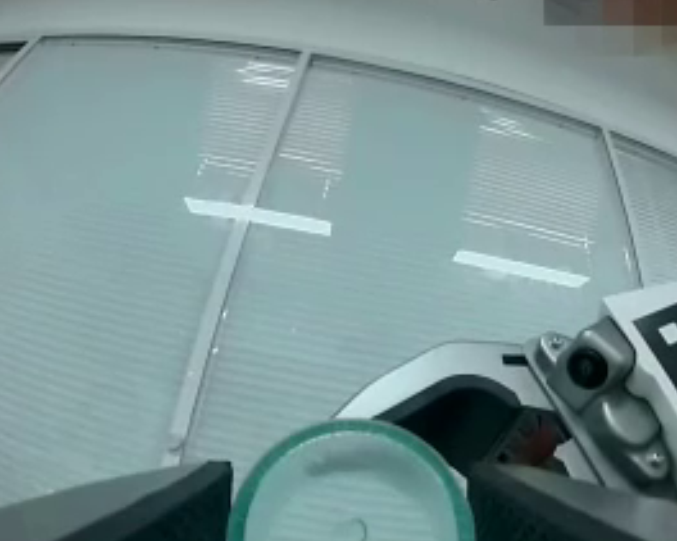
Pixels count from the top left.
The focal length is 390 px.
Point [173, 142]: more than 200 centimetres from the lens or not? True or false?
False.
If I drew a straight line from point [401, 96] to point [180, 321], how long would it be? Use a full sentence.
Between point [401, 96] and point [180, 321], the distance is 95.2 centimetres.
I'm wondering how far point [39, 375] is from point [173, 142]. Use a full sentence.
distance from point [173, 142] to point [39, 375] is roughly 67.4 centimetres
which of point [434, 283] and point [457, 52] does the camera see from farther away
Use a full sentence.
Of point [434, 283] and point [457, 52], the camera is farther from point [457, 52].
